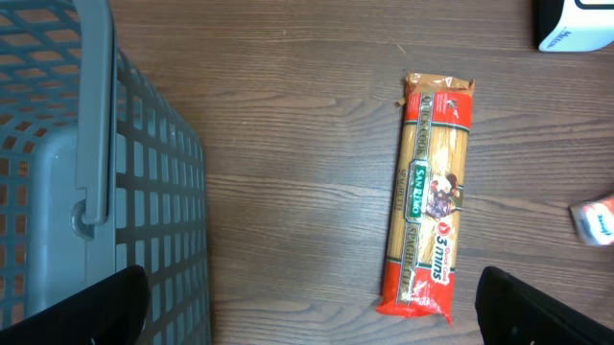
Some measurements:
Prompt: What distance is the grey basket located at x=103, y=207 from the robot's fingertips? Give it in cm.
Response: My estimate: 13.0 cm.

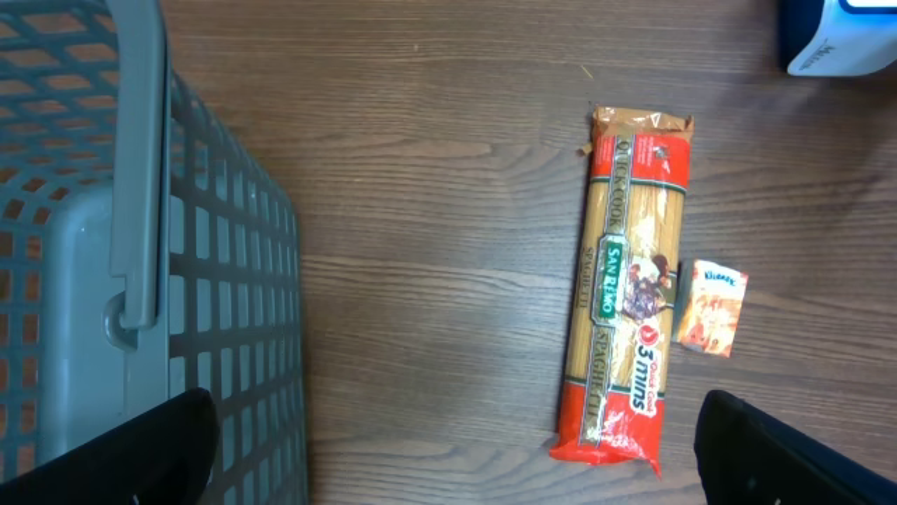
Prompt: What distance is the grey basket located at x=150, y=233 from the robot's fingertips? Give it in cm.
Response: My estimate: 13.7 cm.

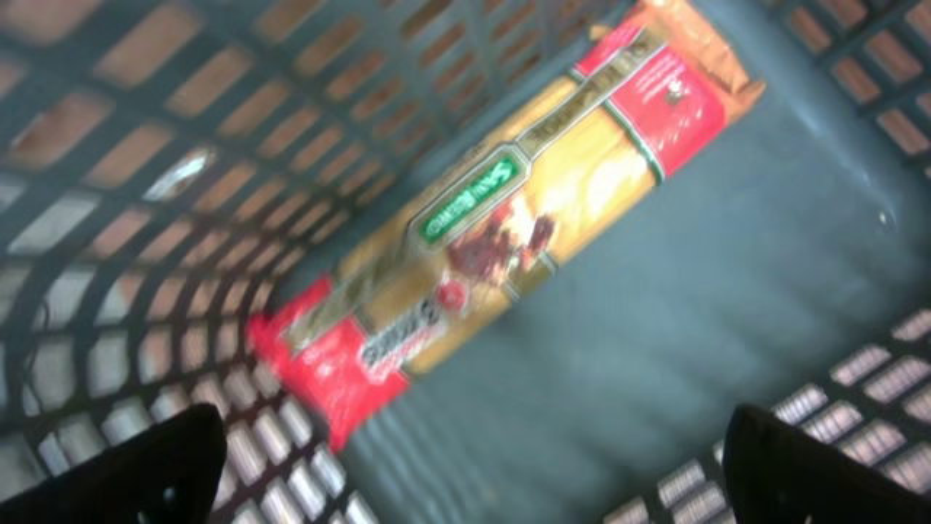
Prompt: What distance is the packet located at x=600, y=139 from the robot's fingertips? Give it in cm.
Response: My estimate: 20.4 cm.

